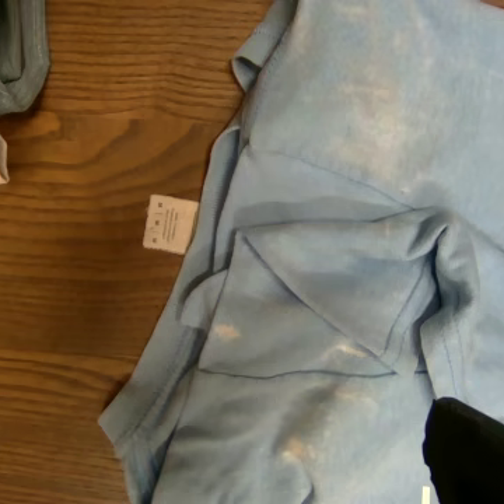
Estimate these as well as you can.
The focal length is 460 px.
Tell me whether the small white tag at (x=165, y=237) sits left of the fingers. Return JSON.
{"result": true}

Tell me whether the light blue T-shirt at (x=422, y=263) sits left of the fingers. Return JSON.
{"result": false}

Looking down the gripper's axis, how far ahead of the tips is the light blue T-shirt at (x=422, y=263)? (in mm) Return JSON.
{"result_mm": 109}

How far in front of the tool tip does the small white tag at (x=165, y=237) sit along the approach axis, ignoring sideways offset? (in mm) Return JSON.
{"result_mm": 136}

